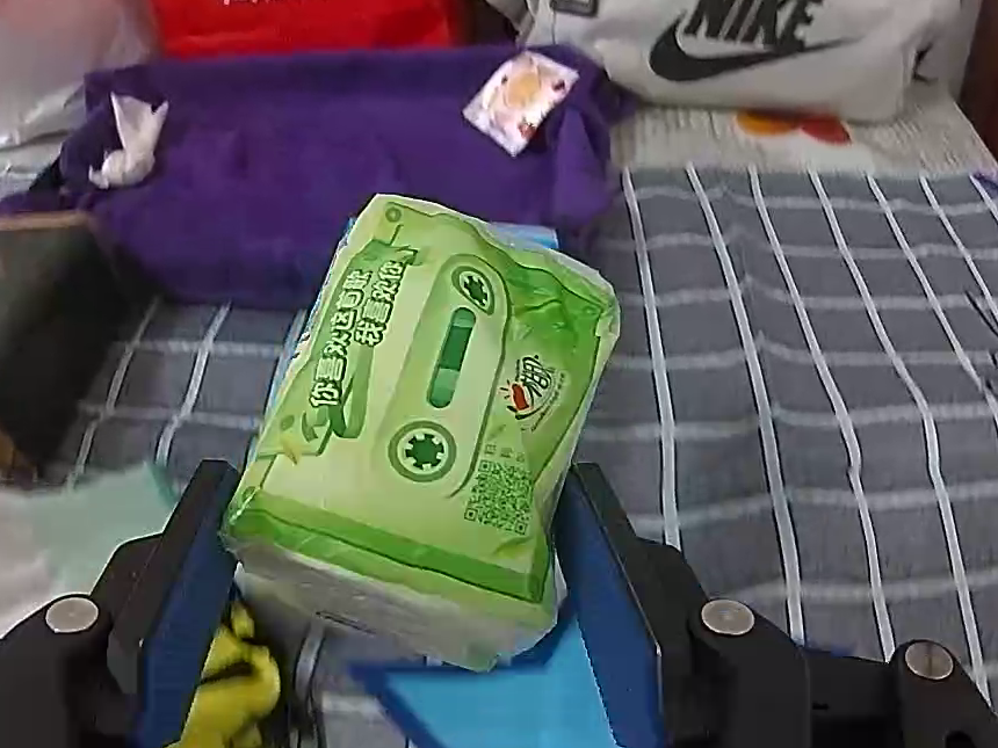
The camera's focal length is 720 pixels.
Operator: Give me the depth of the green tissue pack.
a: 0.026 m b: 0.013 m c: 0.105 m d: 0.052 m
Robot: c
Operator: I'm wondering whether the green tissue pack is less wide than 0.029 m.
a: Yes b: No
Robot: b
